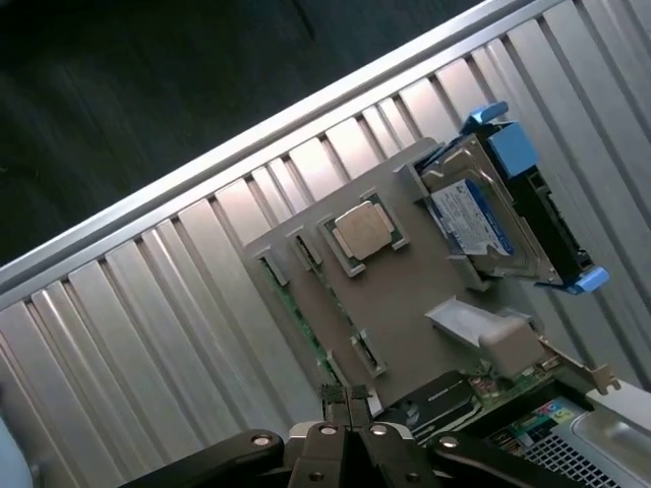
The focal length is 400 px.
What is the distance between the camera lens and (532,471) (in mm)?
87

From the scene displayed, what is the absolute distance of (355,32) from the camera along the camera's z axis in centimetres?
124.8

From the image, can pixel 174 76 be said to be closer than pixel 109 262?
No

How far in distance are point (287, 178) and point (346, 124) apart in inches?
3.00

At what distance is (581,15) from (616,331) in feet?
1.019

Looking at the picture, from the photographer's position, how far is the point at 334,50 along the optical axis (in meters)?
1.243

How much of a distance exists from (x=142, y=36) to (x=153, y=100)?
208 mm

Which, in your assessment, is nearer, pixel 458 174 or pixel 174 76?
pixel 458 174

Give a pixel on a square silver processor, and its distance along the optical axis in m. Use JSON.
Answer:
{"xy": [360, 232], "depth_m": 0.358}

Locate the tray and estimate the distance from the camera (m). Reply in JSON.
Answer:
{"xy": [408, 305], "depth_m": 0.372}

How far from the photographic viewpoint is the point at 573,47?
0.386m

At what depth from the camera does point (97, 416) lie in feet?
1.228

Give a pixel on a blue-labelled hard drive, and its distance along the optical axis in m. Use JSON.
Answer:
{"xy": [478, 218], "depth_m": 0.277}

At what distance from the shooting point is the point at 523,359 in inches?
9.27

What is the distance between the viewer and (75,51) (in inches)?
48.59

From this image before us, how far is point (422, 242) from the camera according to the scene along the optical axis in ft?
1.223

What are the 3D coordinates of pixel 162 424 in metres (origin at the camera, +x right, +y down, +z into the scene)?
(-0.153, 0.166, 0.375)

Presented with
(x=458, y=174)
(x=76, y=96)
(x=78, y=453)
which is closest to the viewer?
(x=458, y=174)

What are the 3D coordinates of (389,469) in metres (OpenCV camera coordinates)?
(0.014, 0.048, 0.087)

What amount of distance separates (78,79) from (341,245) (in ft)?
4.200
